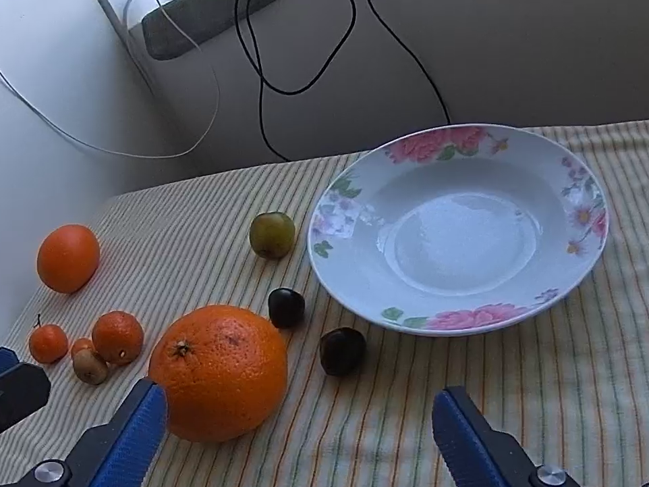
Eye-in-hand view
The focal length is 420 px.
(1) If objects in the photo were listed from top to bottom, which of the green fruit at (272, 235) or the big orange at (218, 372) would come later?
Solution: the big orange
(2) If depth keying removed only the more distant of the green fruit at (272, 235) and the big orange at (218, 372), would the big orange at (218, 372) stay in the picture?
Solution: yes
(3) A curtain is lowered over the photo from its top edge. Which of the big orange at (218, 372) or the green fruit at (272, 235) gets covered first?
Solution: the green fruit
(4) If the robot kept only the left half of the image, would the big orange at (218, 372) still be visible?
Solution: yes
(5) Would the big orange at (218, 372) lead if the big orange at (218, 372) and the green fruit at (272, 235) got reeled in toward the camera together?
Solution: yes
